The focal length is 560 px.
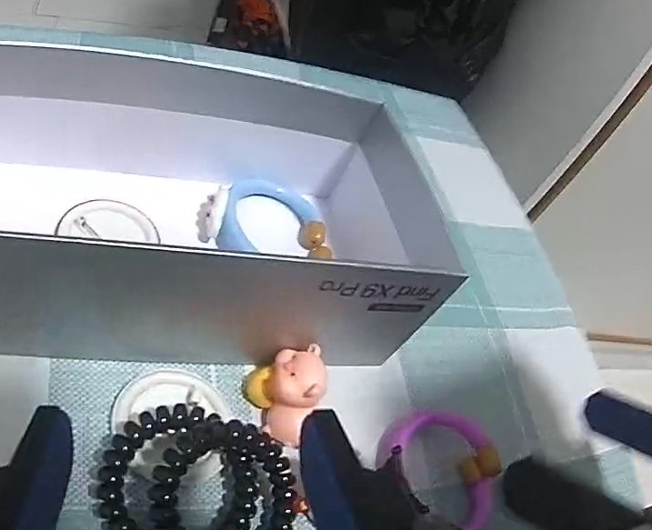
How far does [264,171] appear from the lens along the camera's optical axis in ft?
0.848

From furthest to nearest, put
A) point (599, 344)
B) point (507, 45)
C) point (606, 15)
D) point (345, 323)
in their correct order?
point (599, 344) → point (507, 45) → point (606, 15) → point (345, 323)

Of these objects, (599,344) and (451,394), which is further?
(599,344)

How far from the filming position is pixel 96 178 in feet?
0.746

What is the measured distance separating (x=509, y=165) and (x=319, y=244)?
14.79 inches

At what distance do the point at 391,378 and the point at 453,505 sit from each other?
0.059m

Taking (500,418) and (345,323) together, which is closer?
(345,323)

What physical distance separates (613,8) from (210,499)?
0.508 m

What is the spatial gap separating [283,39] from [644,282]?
0.850m

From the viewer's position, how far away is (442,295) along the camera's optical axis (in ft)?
0.650

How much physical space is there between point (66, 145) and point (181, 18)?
1118 mm

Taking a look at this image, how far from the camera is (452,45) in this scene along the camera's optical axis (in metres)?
0.517

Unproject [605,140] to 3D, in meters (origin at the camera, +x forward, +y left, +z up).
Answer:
(0.483, -0.275, 0.117)

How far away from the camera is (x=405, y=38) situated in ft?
1.731

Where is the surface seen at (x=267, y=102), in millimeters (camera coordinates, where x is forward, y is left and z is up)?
(229, 23, 69)

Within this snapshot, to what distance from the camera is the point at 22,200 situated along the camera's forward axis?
0.667 ft

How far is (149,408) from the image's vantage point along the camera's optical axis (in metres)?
0.174

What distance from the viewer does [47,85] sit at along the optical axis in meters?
0.190

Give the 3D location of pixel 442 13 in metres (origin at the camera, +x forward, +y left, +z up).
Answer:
(0.500, -0.124, 0.240)

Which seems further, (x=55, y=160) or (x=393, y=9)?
(x=393, y=9)

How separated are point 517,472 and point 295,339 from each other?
0.297 feet

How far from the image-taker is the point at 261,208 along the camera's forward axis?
0.260 m

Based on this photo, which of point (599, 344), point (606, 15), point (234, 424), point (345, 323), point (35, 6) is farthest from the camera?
point (35, 6)
